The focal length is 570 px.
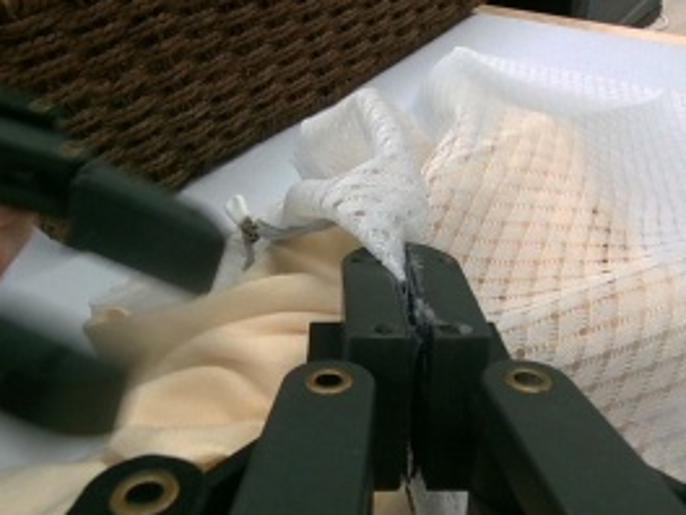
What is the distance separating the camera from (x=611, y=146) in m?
0.22

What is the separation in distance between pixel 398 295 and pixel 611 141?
170 mm

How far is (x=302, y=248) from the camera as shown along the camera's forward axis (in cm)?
18.8

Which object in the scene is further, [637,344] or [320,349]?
[637,344]

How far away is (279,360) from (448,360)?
0.10 m

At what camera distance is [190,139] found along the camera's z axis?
12.76 inches

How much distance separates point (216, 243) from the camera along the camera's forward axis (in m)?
0.13

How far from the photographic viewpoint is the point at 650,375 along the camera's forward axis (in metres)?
0.15

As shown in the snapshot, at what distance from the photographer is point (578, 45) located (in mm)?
391

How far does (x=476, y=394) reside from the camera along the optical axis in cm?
7.6

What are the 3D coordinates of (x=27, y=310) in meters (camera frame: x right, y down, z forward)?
(-0.156, 0.026, 0.282)

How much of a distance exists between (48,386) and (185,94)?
25.2 centimetres

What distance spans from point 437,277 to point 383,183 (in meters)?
0.07

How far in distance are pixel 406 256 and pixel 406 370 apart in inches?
1.79

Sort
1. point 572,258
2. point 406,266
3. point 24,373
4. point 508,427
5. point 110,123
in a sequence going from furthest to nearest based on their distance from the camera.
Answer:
point 110,123 > point 572,258 > point 406,266 > point 24,373 > point 508,427

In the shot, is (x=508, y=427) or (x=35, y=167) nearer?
(x=508, y=427)

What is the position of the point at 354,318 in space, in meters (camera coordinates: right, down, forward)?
(0.002, 0.010, 0.088)

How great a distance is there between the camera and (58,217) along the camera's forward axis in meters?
0.14

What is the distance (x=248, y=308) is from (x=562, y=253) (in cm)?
10.5

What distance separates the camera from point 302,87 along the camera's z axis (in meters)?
0.36

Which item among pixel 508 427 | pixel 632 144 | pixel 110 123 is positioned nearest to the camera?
pixel 508 427

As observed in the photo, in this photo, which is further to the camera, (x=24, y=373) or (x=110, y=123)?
(x=110, y=123)

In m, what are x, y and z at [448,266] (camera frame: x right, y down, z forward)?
(0.021, 0.002, 0.115)
